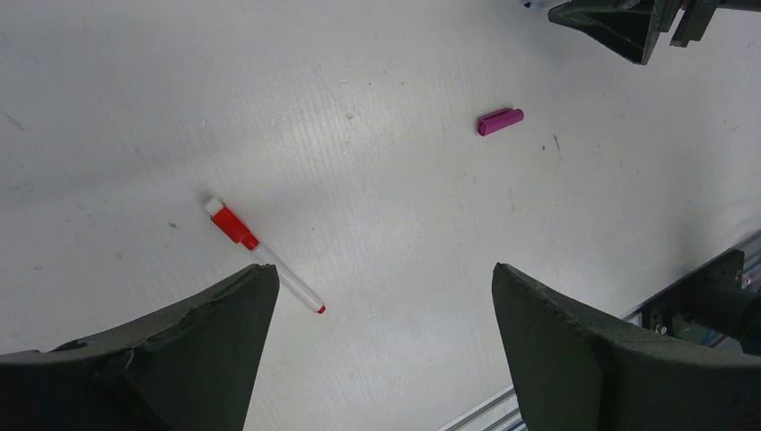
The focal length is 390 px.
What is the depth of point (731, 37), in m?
0.423
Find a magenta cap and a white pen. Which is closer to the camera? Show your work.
Magenta cap: at (508, 116), depth ≈ 31.6 cm
White pen: at (225, 219), depth ≈ 24.3 cm
Comparison: 24.3 < 31.6
Closer: white pen
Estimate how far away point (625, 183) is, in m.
0.407
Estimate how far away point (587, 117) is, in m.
0.363
